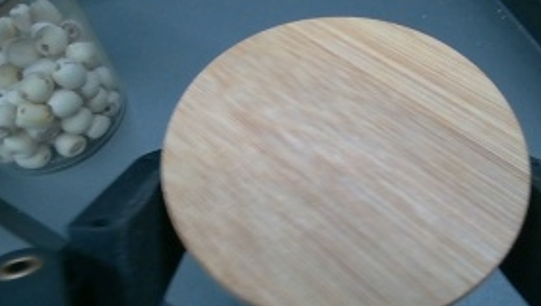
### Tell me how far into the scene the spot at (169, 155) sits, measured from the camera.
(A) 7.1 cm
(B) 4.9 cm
A

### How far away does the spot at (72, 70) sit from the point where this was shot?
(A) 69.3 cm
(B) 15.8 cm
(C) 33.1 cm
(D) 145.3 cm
B

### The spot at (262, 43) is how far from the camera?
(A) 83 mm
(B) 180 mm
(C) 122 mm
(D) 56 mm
A

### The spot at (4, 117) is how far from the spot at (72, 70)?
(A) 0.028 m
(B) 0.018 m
A

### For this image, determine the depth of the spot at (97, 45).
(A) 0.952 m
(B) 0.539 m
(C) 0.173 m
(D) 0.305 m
C

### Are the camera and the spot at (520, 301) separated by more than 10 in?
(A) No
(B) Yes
A

